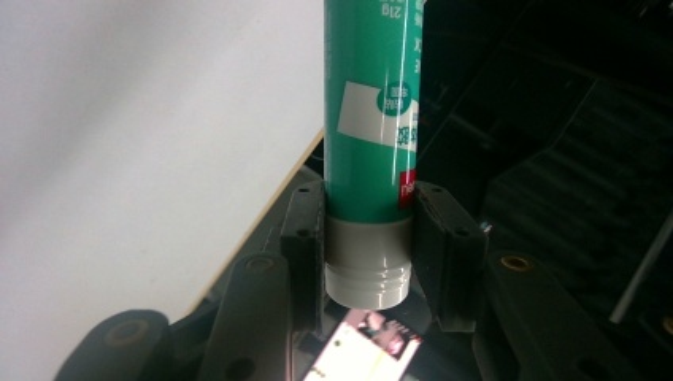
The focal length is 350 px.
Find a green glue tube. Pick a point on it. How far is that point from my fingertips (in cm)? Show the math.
Where the fingertips would meet: pixel (363, 210), depth ≈ 11.2 cm
Green glue tube: pixel (372, 27), depth ≈ 7.5 cm
Forward = object depth - fingertip depth = 7.5 - 11.2 = -3.7 cm
Right of the fingertips ≈ -0.1 cm
Down from the fingertips ≈ -4.2 cm
Distance = √(forward² + right² + down²) = √((-3.7)² + (-0.1)² + (-4.2)²) = 5.6 cm
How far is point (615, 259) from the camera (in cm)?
193.6
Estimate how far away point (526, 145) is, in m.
1.859
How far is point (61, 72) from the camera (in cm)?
13.0
